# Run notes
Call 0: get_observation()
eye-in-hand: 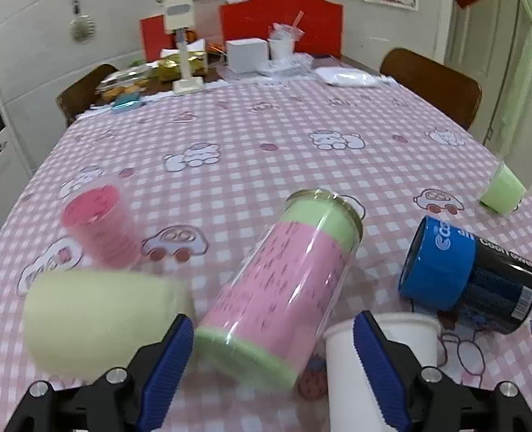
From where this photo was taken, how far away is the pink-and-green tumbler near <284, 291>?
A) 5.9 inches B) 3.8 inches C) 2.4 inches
A
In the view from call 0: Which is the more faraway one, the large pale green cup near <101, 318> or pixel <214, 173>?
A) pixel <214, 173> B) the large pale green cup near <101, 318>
A
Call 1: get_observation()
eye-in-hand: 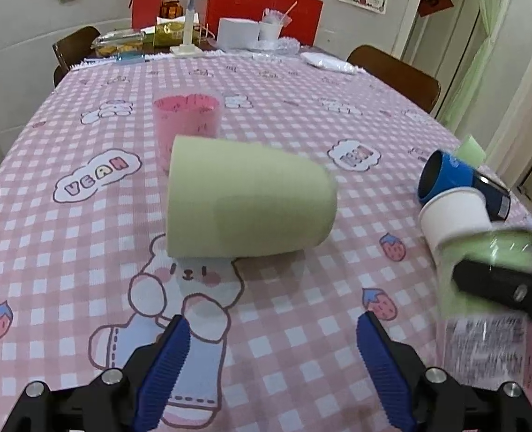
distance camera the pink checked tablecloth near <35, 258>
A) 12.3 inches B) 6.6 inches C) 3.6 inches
B
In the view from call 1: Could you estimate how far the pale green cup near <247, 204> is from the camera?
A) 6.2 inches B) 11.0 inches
A
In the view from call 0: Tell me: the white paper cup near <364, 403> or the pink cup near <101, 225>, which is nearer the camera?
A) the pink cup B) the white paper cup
B
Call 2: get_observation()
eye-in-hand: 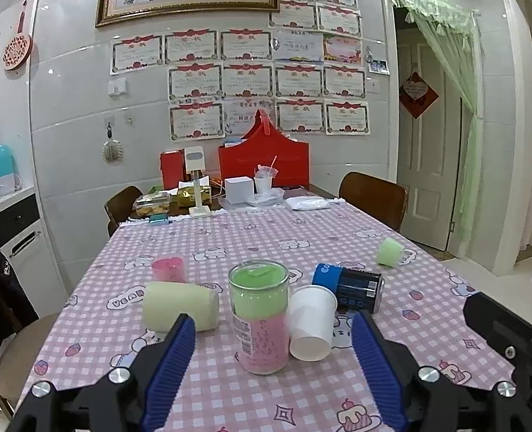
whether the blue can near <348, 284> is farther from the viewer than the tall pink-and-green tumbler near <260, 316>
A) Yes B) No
A
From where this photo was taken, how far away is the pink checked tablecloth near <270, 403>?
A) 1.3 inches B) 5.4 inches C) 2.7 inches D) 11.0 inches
D
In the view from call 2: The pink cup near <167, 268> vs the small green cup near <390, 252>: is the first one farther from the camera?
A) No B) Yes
A
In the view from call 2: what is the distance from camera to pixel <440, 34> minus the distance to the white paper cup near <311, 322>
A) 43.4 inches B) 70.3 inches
A
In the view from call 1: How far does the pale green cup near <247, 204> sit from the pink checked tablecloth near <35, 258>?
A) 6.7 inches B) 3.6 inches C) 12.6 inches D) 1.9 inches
A
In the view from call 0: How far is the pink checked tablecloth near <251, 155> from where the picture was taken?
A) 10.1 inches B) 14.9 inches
B
